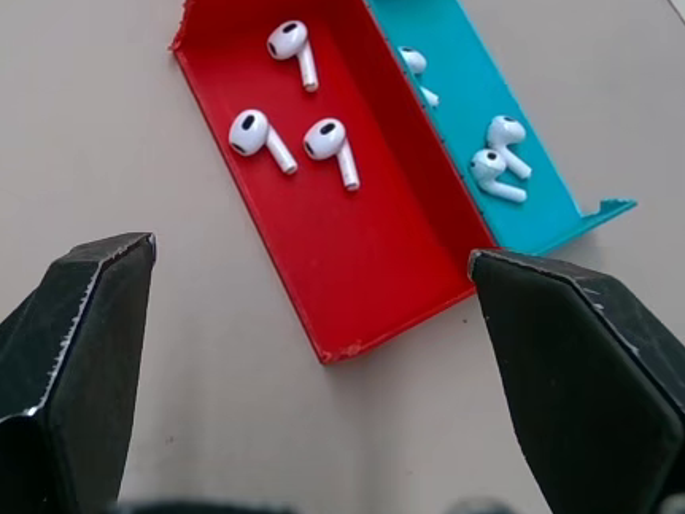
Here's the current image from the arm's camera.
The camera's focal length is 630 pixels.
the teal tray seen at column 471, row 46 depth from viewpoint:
31 cm.
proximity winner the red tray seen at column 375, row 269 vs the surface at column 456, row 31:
The red tray seen at column 375, row 269.
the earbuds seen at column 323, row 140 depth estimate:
26 cm.
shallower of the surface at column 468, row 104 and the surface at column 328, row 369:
The surface at column 328, row 369.
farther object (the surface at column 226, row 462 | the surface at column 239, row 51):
The surface at column 239, row 51.
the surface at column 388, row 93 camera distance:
27 cm.
